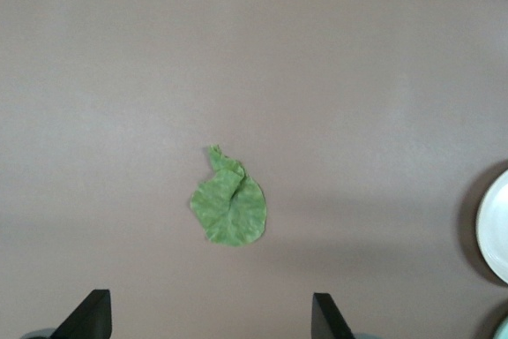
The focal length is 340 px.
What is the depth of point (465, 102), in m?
0.51
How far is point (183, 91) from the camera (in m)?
0.50
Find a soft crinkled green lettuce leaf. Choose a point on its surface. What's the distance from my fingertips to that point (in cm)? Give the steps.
Where the fingertips would meet: at (212, 309), depth ≈ 16.4 cm
Soft crinkled green lettuce leaf: at (227, 203), depth ≈ 50.3 cm
Forward = object depth - fingertip depth = 50.3 - 16.4 = 33.9 cm
Right of the fingertips ≈ 0.2 cm
Down from the fingertips ≈ -2.8 cm
Straight-line distance = sqrt(forward^2 + right^2 + down^2) = sqrt(33.9^2 + 0.2^2 + (-2.8)^2) = 34.0 cm
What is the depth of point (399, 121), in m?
0.51
